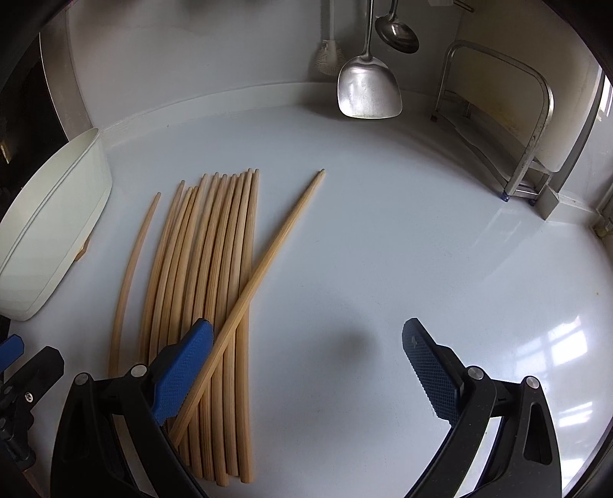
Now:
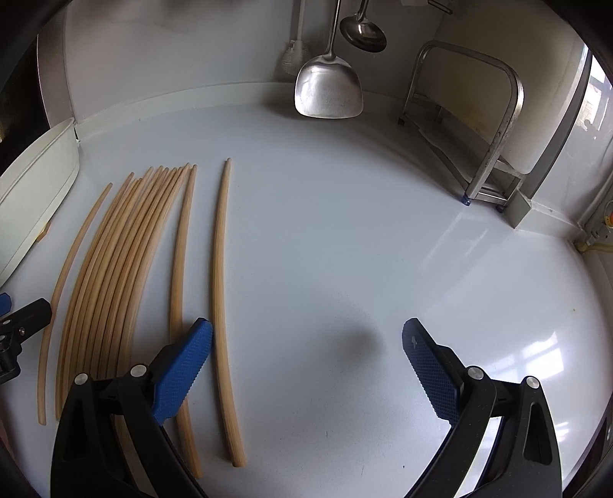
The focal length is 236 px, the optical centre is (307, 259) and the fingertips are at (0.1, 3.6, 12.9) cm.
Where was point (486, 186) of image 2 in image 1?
[521, 183]
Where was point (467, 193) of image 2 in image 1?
[506, 190]
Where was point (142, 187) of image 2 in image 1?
[202, 195]
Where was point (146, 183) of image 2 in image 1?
[205, 191]
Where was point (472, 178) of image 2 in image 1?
[510, 177]
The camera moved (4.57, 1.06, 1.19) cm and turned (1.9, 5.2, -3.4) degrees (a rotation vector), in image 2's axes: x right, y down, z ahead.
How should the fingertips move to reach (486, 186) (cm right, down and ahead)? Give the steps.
Match in image 1: (521, 183)
Lens distortion: too large to triangulate
Depth ≈ 20.5 cm
Right of the camera ≈ 20.8 cm
Down from the camera ≈ -8.5 cm
From the fingertips = (right, down, depth) − fingertips = (20.8, -8.5, 20.5) − (0.1, 3.6, 12.9) = (20.7, -12.1, 7.6) cm
Between the fingers? no
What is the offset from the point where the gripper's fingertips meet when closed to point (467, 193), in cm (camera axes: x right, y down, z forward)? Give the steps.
Match in image 1: (506, 190)
Lens distortion: too large to triangulate
Depth ≈ 20.3 cm
Right of the camera ≈ 17.2 cm
Down from the camera ≈ -7.2 cm
From the fingertips = (right, down, depth) − fingertips = (17.2, -7.2, 20.3) − (0.1, 3.6, 12.9) = (17.1, -10.8, 7.4) cm
Between the fingers? no
